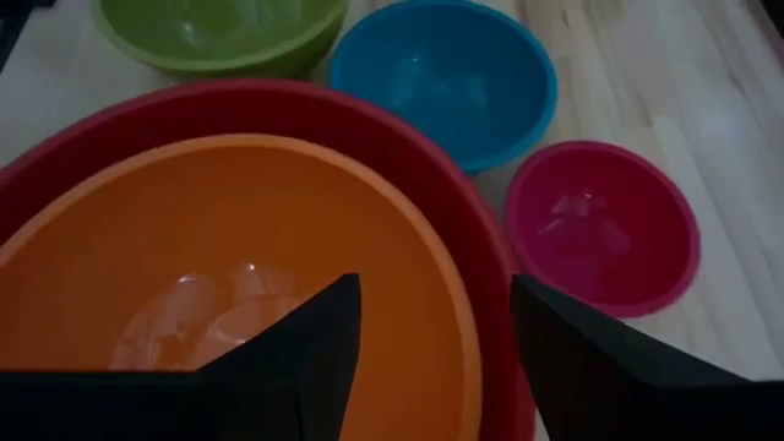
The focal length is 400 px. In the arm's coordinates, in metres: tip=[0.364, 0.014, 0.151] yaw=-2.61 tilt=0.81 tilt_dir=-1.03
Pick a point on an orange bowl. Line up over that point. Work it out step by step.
Orange bowl: at (233, 245)
Going straight down, the gripper lands at: (410, 360)
Error right in the picture: about -0.106 m
Error up in the picture: about 0.059 m
Picture right, in the arm's axes = (cos(yaw), sin(yaw)) = (cos(-2.61), sin(-2.61)) = (-0.862, -0.507)
Picture up, in the arm's axes = (-sin(yaw), cos(yaw)) = (0.507, -0.862)
Move = error right * picture right + error up * picture up = -0.106 * (-0.862, -0.507) + 0.059 * (0.507, -0.862) = (0.121, 0.003) m
Goal = tip + move = (0.364, 0.014) + (0.121, 0.003) = (0.485, 0.017) m
Distance to move = sqrt(0.121^2 + 0.003^2) = 0.121 m
Lined up to begin with (within 0.02 m)? 0.121 >= 0.02, so no
